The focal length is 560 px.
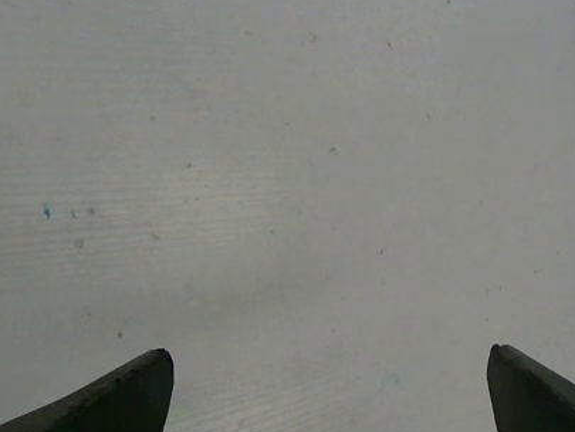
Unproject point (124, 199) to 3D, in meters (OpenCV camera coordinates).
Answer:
(-0.077, -0.007, 0.277)

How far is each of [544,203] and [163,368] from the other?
0.381 m

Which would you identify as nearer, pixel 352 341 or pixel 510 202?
pixel 352 341

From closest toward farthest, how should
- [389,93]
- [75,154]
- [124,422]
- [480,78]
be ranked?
[124,422], [75,154], [389,93], [480,78]

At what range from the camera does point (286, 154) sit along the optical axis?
0.323m

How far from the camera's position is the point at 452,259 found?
37.6 centimetres

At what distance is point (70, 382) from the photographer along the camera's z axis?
25.5 centimetres

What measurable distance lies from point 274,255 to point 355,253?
5.5cm

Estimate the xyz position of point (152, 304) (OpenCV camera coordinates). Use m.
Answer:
(-0.065, 0.043, 0.276)

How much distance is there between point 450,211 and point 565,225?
13.8cm

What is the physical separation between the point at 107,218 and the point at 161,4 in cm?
11.2

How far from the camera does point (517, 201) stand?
1.369 feet

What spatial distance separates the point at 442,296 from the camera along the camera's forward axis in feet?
1.206

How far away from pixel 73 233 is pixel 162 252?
0.041 meters

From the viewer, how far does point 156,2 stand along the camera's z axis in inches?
11.70

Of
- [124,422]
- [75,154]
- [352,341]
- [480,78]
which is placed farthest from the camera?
[480,78]

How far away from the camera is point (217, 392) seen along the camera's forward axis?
0.286 metres

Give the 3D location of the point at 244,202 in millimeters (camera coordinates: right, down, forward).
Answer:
(-22, -7, 306)

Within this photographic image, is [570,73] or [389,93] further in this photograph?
[570,73]

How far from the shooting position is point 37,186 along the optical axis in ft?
0.853

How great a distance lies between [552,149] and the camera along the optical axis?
446 mm

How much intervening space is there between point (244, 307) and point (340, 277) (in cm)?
6.3

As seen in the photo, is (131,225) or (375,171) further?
(375,171)
